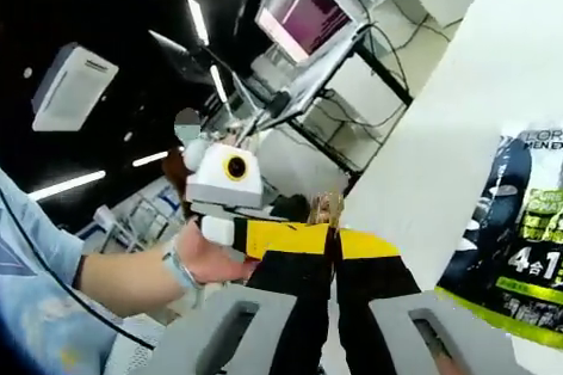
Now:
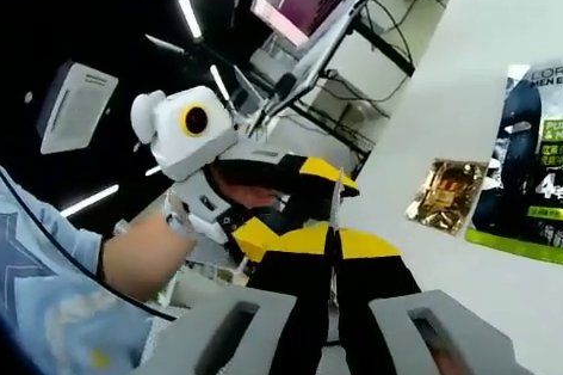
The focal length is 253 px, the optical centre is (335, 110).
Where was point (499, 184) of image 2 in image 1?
[474, 247]
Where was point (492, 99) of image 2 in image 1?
[482, 154]
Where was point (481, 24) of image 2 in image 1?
[482, 69]
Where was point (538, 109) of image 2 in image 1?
[527, 174]
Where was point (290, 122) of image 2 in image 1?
[282, 134]
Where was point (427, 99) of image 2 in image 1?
[417, 142]
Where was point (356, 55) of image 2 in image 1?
[354, 76]
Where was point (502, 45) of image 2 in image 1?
[501, 97]
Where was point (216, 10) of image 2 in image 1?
[221, 14]
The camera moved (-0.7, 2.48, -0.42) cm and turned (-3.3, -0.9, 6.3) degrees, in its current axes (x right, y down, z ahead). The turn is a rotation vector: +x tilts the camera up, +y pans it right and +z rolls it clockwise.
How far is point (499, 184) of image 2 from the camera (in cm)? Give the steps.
In image 1: (474, 247)
Lens distortion: too large to triangulate
Depth: about 15.0 cm
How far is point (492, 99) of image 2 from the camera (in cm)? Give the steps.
In image 1: (482, 154)
Lens distortion: too large to triangulate
Depth: about 20.8 cm
